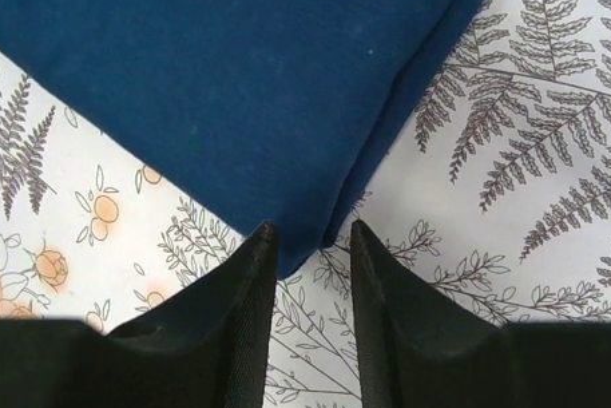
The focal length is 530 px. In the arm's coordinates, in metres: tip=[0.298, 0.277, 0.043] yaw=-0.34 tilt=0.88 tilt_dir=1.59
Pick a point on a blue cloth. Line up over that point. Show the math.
Blue cloth: at (246, 6)
Spot straight below the gripper: (333, 223)
Gap right in the picture ~ -0.028 m
Gap up in the picture ~ 0.068 m
Picture right, in the arm's axes = (cos(yaw), sin(yaw)) = (cos(-0.34), sin(-0.34)) = (0.943, -0.333)
Picture up, in the arm's axes = (-sin(yaw), cos(yaw)) = (0.333, 0.943)
Move = gap right * picture right + gap up * picture up = -0.028 * (0.943, -0.333) + 0.068 * (0.333, 0.943) = (-0.004, 0.073) m
Goal = tip + move = (0.298, 0.277) + (-0.004, 0.073) = (0.294, 0.350) m
Distance to move = sqrt((-0.004)**2 + 0.073**2) = 0.073 m
Lined up before the move (within 0.02 m)? 0.073 >= 0.02, so no
